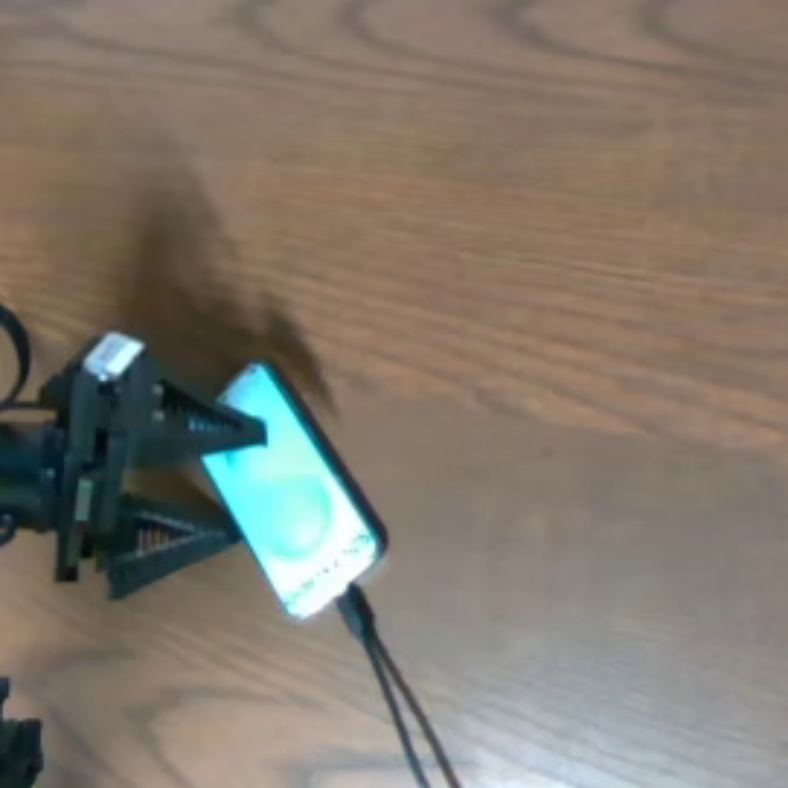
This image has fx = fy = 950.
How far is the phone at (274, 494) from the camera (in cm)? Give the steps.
Physical size ≈ 6.8 cm
Edges: (237, 519), (336, 454)
Apparent size = √((336 - 237)² + (519 - 454)²) = 118 px
Distance from the camera = focal length × physical size / apparent size = 950 × 6.8 / 118 = 54.7 cm
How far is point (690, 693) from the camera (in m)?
0.454
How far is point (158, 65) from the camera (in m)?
0.679
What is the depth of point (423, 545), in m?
0.522
